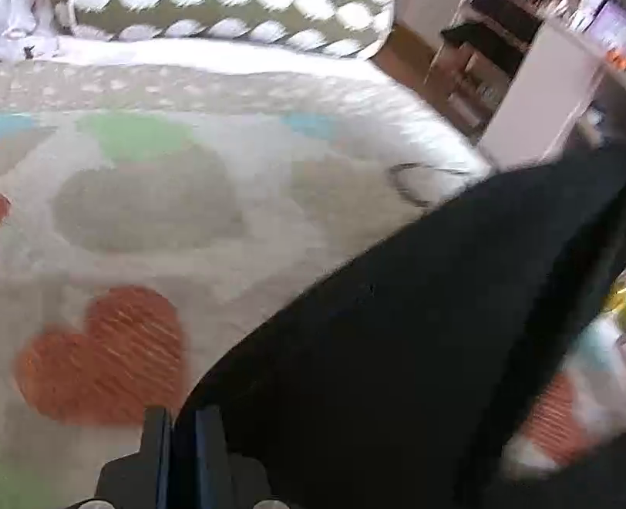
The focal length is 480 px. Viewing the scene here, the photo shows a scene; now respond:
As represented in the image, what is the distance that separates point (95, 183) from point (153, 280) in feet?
0.259

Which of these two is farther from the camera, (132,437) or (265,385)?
(132,437)

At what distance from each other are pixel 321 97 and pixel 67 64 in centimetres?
25.3

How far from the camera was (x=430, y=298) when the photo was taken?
19.7 centimetres

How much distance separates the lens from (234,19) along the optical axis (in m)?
0.466

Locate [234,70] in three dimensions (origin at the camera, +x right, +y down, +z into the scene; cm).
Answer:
(-7.1, -18.9, 45.8)

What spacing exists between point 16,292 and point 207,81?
0.289 meters

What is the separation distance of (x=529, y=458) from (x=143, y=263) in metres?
0.271

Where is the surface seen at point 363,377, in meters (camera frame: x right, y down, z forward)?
(0.019, 0.043, 0.167)

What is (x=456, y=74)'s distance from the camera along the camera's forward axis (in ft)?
6.941

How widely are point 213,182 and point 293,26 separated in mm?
287

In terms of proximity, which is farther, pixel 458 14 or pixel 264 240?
pixel 458 14

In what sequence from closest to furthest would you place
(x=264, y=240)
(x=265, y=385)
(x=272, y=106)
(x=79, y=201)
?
1. (x=265, y=385)
2. (x=79, y=201)
3. (x=264, y=240)
4. (x=272, y=106)

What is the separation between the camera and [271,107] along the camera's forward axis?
0.427 m

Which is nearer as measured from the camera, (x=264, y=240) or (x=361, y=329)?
(x=361, y=329)

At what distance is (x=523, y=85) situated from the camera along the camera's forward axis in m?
1.485

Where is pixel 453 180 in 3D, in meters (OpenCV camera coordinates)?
(0.138, -0.071, 0.443)

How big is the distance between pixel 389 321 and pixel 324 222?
0.159 metres

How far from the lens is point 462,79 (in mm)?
2095

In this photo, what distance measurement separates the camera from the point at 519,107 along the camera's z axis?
1519 mm

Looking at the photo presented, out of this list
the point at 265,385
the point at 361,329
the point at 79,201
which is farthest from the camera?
the point at 79,201

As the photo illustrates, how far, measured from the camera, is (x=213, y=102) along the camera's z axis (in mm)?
400

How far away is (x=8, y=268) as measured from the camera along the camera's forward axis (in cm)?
21.3
